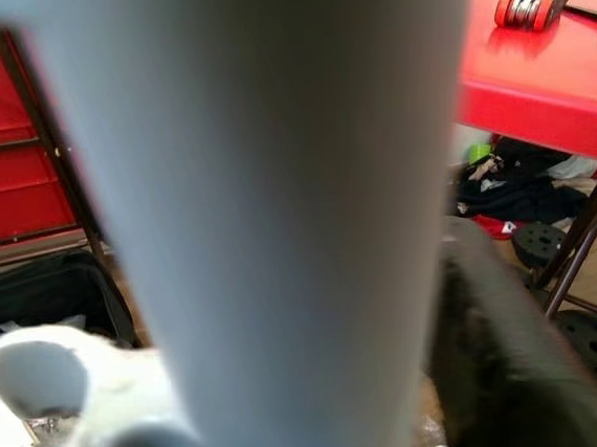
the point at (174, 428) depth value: 7.2 centimeters.
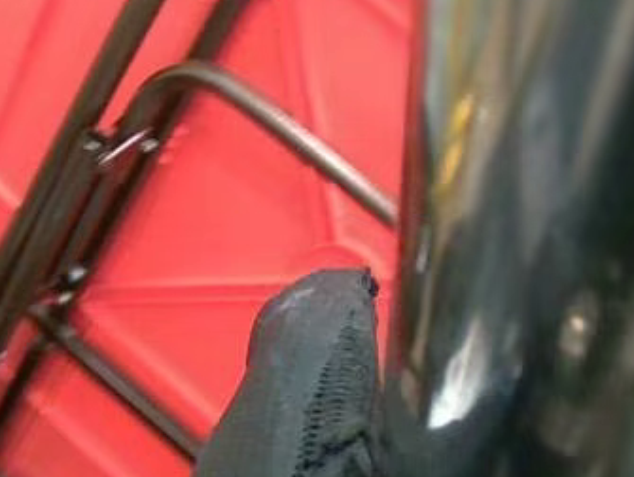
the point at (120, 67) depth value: 43.2 centimeters.
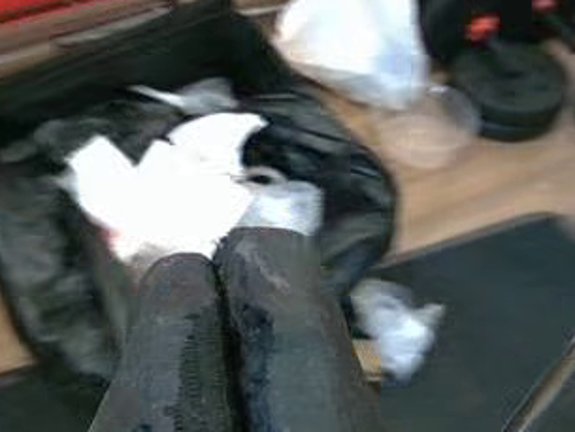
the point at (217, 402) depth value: 7.3 centimeters.
